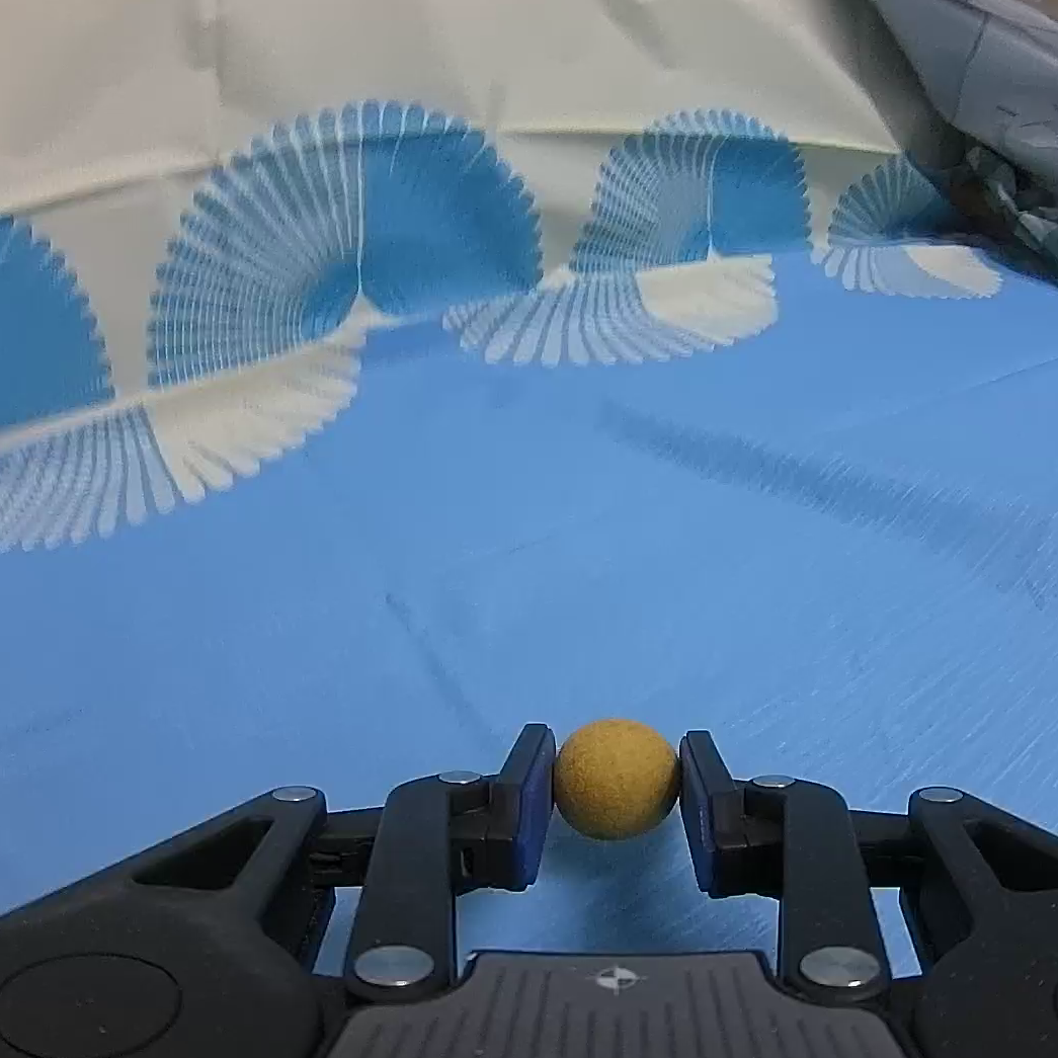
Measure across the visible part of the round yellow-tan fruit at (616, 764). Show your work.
Real span ≈ 2.2 cm
Edge pixels: (616, 719), (616, 839)
Apparent span = 839 - 719 = 120 px
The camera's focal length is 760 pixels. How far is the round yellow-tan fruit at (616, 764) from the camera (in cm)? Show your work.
Distance from the camera = focal length * real span / apparent span = 760 * 2.2 / 120 = 13.9 cm
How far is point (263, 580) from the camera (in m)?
0.247
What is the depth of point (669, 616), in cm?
23.4
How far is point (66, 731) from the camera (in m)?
0.185
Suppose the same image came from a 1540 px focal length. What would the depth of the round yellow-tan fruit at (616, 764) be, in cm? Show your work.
Distance from the camera = focal length * real span / apparent span = 1540 * 2.2 / 120 = 28.2 cm
